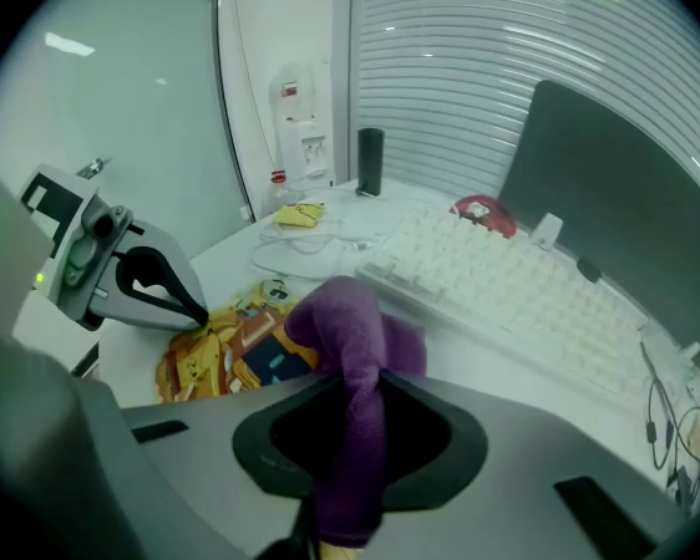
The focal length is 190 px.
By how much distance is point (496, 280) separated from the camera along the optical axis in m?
0.144

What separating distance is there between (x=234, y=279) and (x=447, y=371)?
0.752 ft

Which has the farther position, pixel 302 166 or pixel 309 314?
pixel 302 166

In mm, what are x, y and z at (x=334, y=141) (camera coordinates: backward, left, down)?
(-431, 45, -368)

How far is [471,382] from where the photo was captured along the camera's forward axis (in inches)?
4.63

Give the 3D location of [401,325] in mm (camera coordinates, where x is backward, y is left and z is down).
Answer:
(-132, -37, 33)

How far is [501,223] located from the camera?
21.5 cm

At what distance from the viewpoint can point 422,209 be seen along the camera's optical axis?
21.0cm

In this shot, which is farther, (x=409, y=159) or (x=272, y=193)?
(x=272, y=193)

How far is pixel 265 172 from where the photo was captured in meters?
1.253

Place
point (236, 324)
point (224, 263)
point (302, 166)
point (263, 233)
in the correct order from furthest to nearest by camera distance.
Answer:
point (302, 166)
point (263, 233)
point (224, 263)
point (236, 324)

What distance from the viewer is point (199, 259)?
224 millimetres

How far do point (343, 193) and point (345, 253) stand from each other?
180 millimetres

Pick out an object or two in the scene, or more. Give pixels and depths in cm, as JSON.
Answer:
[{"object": "purple cloth", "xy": [349, 330], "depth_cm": 11.7}]

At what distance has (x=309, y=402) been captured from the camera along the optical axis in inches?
2.81

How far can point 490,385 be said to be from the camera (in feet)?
0.373

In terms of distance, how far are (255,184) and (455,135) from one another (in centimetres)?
137.1

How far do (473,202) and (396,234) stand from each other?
0.551ft
